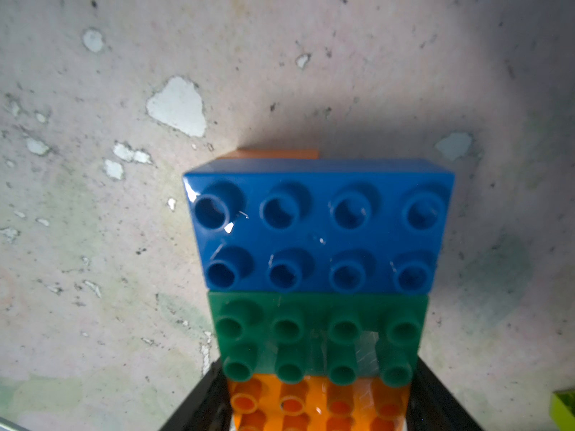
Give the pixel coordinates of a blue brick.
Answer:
(317, 223)

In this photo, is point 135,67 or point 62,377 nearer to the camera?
point 135,67

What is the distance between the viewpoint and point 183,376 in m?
0.136

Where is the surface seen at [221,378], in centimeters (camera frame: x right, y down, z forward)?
(-2.1, 5.1, 8.2)

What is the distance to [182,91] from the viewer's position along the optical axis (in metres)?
0.084

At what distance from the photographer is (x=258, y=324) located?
70 mm

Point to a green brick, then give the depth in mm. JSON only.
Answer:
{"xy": [317, 332], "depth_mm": 69}

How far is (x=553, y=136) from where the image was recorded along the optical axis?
0.235 ft

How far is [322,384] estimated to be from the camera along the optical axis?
0.076 meters

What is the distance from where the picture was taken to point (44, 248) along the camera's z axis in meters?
0.114

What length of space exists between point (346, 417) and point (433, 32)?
0.381 ft

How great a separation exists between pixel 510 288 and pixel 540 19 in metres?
0.088

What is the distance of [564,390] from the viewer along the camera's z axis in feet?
0.354

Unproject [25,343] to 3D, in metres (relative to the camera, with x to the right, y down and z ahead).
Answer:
(-0.136, 0.063, 0.140)

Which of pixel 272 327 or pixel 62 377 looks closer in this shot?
pixel 272 327

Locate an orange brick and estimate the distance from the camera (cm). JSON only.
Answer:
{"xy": [317, 407], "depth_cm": 8.0}

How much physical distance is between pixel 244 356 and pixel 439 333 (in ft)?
0.296

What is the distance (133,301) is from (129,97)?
8.3 cm

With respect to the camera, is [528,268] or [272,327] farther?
[528,268]

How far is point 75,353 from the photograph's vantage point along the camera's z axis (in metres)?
0.139
